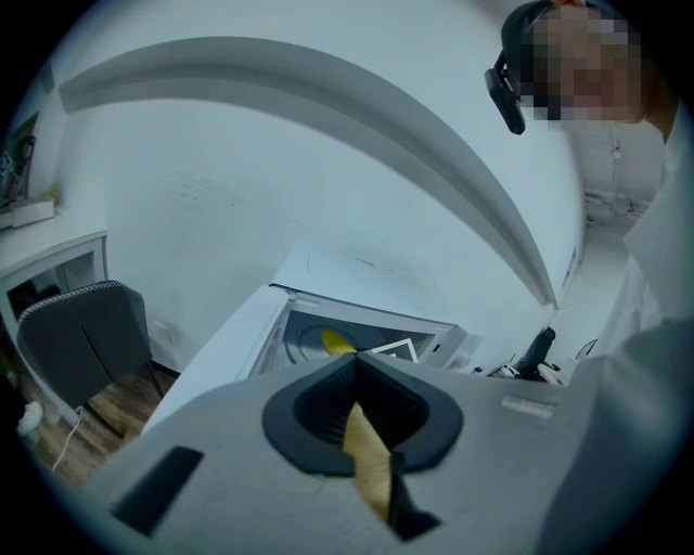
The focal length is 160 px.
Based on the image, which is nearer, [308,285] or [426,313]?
[308,285]

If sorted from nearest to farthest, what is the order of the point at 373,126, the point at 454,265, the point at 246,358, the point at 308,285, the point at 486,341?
the point at 246,358, the point at 308,285, the point at 373,126, the point at 454,265, the point at 486,341

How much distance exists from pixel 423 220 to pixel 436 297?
0.382 m

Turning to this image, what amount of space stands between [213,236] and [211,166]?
232mm

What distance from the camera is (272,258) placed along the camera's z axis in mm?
516

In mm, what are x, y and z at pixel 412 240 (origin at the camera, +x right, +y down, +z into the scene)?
(252, -144, 615)

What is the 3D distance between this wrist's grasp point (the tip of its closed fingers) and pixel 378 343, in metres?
0.384

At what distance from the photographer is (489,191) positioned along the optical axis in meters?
0.523

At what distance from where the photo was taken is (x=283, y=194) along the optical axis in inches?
18.17

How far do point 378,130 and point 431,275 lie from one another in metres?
0.619

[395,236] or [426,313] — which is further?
[395,236]

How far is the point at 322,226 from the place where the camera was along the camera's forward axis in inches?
20.57

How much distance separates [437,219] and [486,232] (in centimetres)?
36.6

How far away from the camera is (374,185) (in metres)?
0.515

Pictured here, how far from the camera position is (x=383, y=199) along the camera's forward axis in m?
0.538

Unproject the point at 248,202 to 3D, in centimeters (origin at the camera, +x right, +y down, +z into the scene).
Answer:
(-31.3, -23.3, 44.2)

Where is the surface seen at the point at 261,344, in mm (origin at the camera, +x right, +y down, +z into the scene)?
(-62, 48, 103)

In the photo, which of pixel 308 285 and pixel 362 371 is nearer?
pixel 362 371

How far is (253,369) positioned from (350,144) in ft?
2.023

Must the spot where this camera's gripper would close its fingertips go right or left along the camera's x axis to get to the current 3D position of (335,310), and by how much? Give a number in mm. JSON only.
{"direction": "left", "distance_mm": 26}

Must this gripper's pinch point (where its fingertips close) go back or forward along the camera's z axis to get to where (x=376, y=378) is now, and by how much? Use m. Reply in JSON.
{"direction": "back", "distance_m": 0.026}

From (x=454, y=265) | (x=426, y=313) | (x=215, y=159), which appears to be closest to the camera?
(x=426, y=313)

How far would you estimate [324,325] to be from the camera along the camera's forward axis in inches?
18.84

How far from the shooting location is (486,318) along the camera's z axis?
0.947 meters

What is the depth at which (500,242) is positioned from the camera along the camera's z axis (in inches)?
29.40

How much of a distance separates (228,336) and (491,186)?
87.0 centimetres

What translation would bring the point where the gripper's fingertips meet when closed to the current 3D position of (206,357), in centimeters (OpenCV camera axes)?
(-9.2, -0.6, -3.7)
